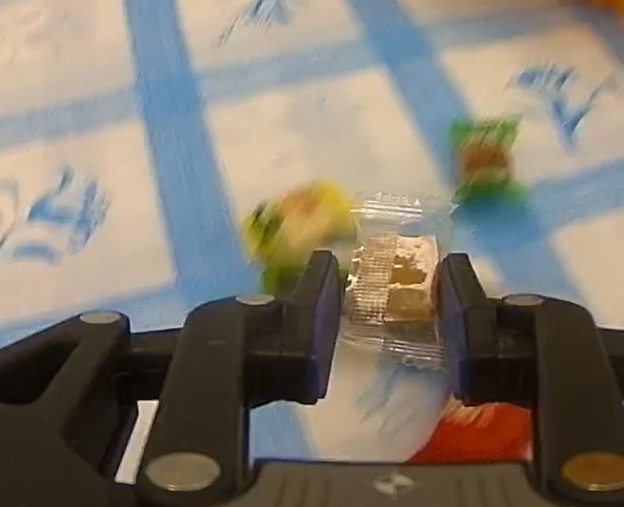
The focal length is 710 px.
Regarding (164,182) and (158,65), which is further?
(158,65)

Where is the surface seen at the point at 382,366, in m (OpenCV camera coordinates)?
(0.024, 0.041, 0.254)

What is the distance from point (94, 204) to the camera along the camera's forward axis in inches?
11.49

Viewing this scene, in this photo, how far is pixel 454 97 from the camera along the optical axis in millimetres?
323

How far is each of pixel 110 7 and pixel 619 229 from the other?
0.923ft

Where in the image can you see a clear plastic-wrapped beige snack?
[394,291]

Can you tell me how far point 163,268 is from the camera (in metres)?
0.276

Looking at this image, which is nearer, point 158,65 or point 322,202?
point 322,202

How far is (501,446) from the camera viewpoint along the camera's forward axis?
21.0 cm

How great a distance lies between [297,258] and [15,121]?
0.156m

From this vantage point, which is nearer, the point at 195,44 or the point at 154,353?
the point at 154,353

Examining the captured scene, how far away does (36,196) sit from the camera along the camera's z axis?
0.293 meters

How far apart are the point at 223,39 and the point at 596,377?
302mm

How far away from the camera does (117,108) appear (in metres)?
0.320

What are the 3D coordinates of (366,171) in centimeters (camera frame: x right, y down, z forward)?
(2.3, -3.5, 30.0)

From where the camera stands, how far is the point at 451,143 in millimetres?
308

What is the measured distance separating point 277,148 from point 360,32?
86 millimetres

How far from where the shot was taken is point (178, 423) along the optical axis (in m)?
0.076
